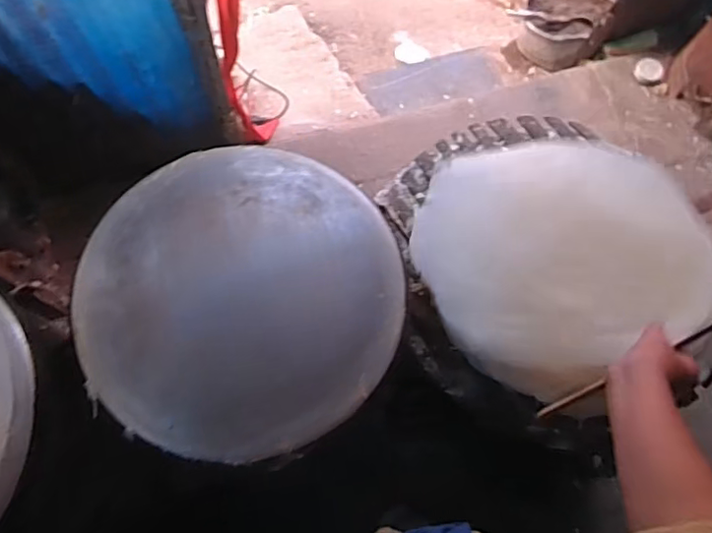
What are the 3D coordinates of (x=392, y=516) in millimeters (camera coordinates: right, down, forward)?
(80, 561, 1268)

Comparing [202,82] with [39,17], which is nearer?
[39,17]

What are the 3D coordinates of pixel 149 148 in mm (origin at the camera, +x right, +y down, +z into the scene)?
(-539, -309, 1433)

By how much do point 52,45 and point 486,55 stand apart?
149.5cm

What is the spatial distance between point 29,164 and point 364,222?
1.03 m

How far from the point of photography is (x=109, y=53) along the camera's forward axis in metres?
1.13

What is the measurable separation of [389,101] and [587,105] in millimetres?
642

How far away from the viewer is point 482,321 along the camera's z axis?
2.333 feet

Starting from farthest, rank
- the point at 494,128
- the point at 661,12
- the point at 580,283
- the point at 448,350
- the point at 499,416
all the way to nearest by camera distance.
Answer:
the point at 661,12
the point at 499,416
the point at 494,128
the point at 448,350
the point at 580,283

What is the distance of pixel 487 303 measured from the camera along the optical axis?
712mm

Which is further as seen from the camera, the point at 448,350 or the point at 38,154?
the point at 38,154

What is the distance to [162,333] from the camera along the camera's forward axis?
604mm

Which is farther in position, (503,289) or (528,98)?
(528,98)

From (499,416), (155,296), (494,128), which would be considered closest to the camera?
(155,296)

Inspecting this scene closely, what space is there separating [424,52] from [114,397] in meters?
1.93

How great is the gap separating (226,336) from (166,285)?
0.302 feet

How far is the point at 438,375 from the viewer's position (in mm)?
785

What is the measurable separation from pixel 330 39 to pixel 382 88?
35.1 cm

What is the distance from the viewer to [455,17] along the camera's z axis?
2.28 meters

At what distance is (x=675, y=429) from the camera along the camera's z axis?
52.7cm

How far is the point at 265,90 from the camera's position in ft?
6.01

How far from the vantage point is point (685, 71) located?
170.8 centimetres

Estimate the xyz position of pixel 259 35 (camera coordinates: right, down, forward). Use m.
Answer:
(-0.349, -0.832, 2.011)
